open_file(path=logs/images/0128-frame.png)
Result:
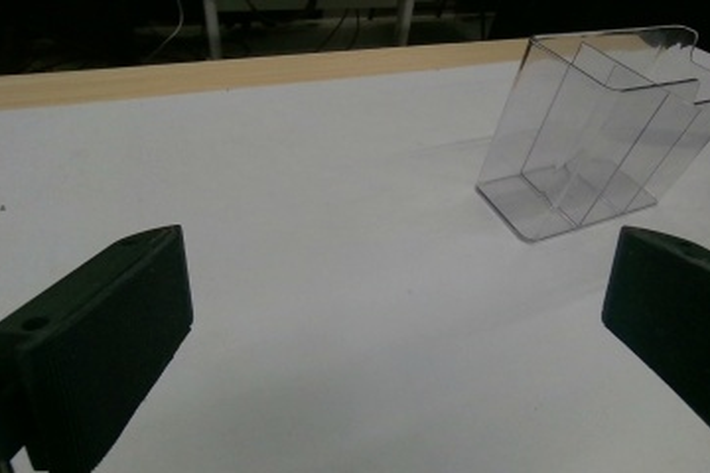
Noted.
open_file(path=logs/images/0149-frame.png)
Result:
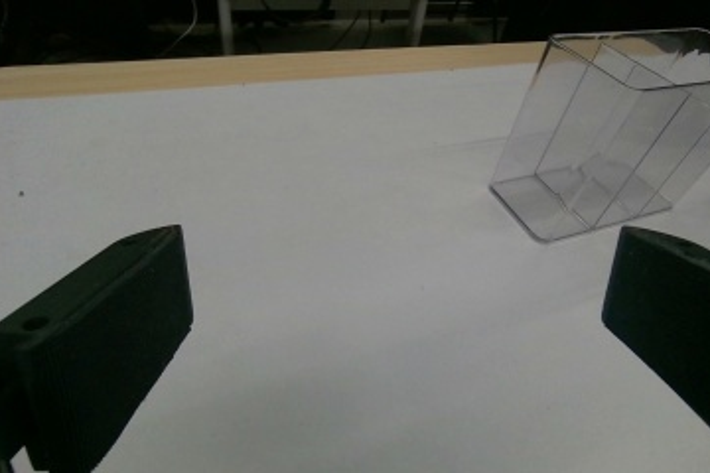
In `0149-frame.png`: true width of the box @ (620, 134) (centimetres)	16
